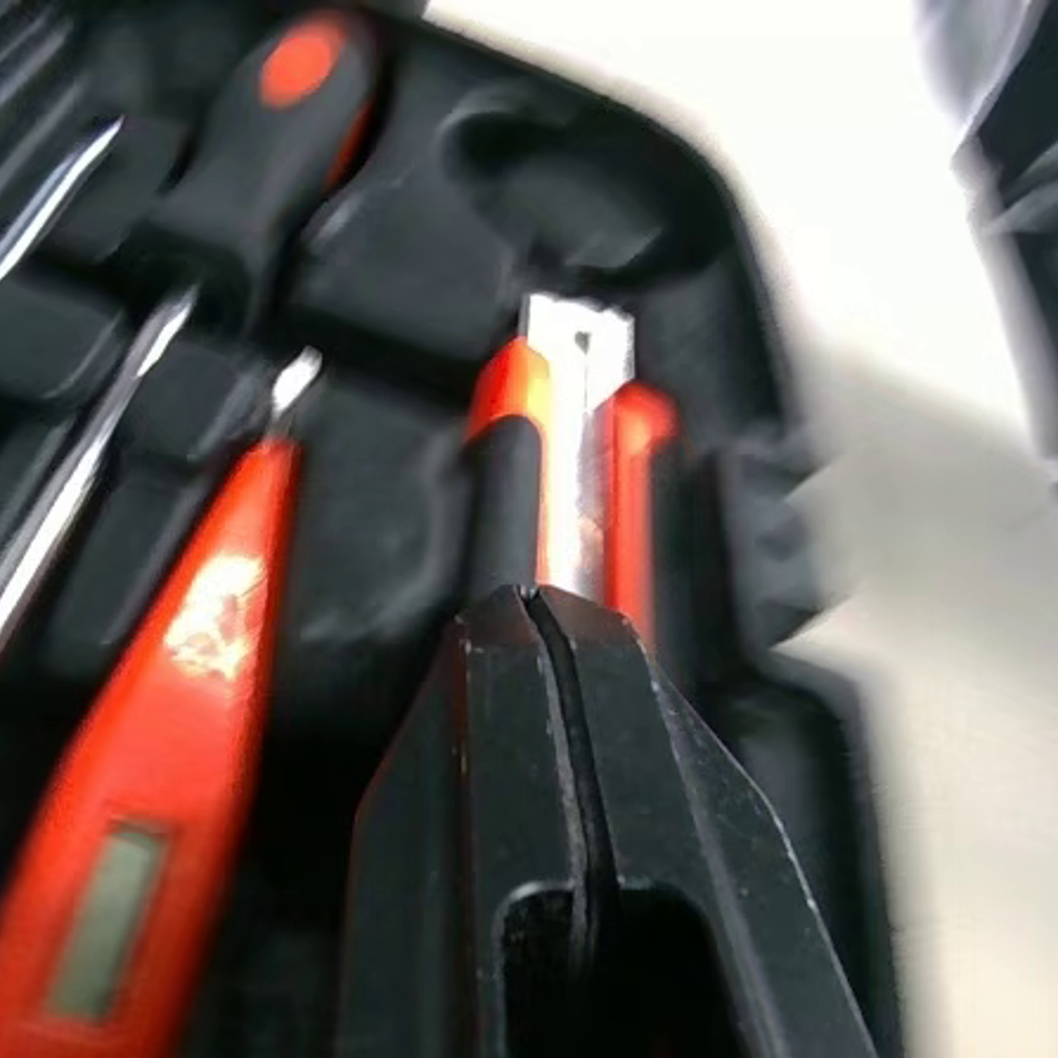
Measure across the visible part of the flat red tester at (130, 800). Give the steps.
Actual size ≈ 1.8 cm
Endpoints: (58, 770), (239, 846)
Size in pixels = √((239 − 58)² + (846 − 770)²) = 196 px
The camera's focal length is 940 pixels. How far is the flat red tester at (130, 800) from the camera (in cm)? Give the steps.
Distance = focal length × actual size / size in pixels = 940 × 1.8 / 196 = 8.6 cm
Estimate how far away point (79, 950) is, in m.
0.079
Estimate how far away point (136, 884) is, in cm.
8.2
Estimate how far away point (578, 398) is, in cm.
13.6
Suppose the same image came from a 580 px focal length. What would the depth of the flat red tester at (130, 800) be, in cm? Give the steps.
Distance = focal length × actual size / size in pixels = 580 × 1.8 / 196 = 5.3 cm
